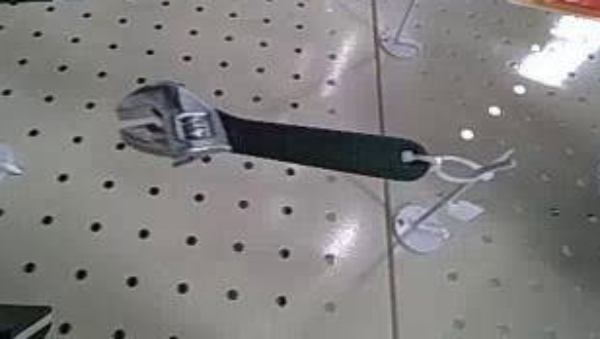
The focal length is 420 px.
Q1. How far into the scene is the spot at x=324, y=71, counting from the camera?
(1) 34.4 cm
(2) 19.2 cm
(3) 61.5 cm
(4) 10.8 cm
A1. (1)

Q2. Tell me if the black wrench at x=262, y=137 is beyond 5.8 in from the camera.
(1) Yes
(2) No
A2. (1)

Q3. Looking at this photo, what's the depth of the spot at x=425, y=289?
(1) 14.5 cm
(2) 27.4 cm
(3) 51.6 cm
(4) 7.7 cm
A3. (2)

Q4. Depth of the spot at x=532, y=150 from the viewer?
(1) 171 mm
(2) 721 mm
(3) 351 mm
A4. (3)

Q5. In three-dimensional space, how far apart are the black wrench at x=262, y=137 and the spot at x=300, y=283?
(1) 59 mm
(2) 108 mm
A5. (2)

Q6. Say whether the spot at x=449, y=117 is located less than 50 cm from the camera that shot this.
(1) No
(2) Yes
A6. (2)

